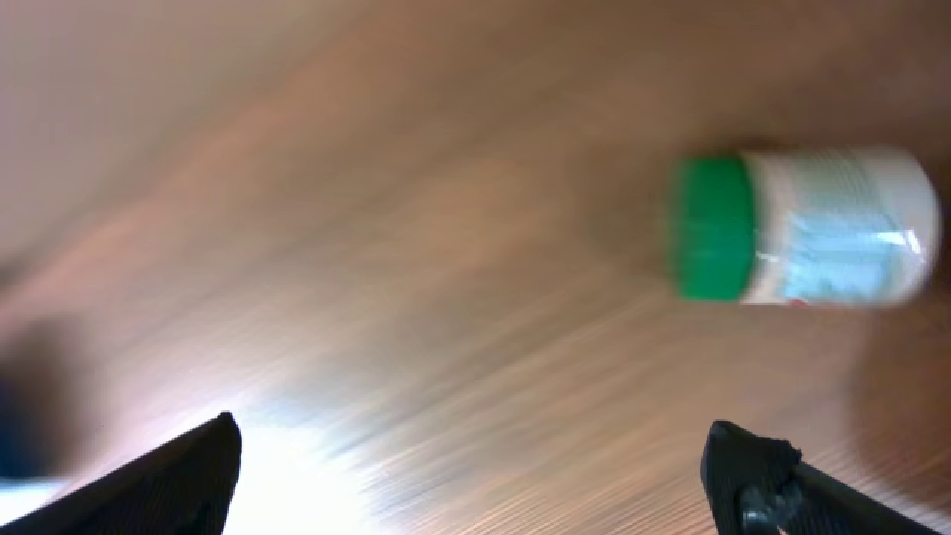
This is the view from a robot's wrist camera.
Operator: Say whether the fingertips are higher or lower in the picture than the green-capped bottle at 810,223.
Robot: In the picture, the fingertips appear lower than the green-capped bottle at 810,223.
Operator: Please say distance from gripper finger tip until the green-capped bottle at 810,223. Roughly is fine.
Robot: Close to 16cm.
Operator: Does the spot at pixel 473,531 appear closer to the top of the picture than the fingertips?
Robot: No.
